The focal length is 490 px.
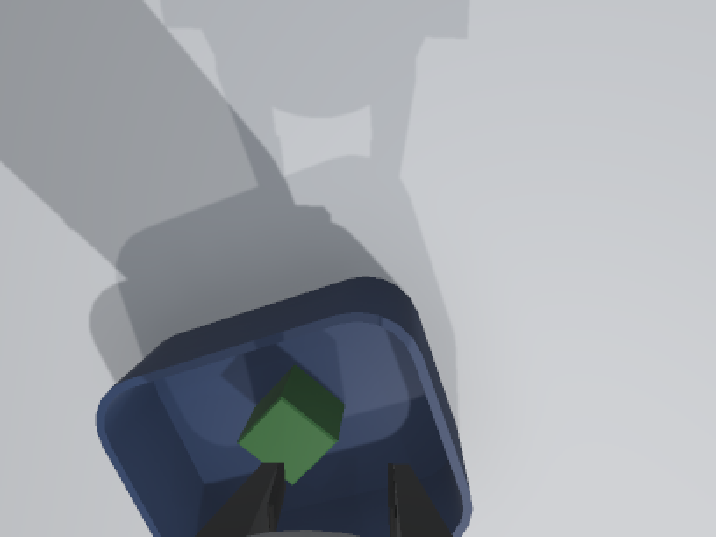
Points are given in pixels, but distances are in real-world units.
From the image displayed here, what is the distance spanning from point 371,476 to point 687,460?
0.423ft

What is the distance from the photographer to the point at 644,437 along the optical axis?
199 millimetres

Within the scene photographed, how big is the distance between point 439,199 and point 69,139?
0.140 metres

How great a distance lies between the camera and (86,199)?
0.191 meters

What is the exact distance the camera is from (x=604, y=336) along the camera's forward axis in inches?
7.45

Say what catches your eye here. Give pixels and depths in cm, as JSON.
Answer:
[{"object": "tray", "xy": [213, 404], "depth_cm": 20.7}, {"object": "block", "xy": [293, 423], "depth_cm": 17.5}]

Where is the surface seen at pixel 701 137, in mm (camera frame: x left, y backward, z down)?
(-115, -169, -44)

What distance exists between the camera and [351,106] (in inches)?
6.86

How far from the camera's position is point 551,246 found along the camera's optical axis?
0.182 metres

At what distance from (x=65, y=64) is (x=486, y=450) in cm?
22.0

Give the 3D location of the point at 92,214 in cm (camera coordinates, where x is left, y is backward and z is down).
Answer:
(10.4, -19.2, -2.1)

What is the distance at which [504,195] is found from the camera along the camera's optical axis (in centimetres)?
17.8

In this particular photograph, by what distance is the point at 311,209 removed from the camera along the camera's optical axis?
0.185 metres

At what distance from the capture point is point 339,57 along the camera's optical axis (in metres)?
0.170
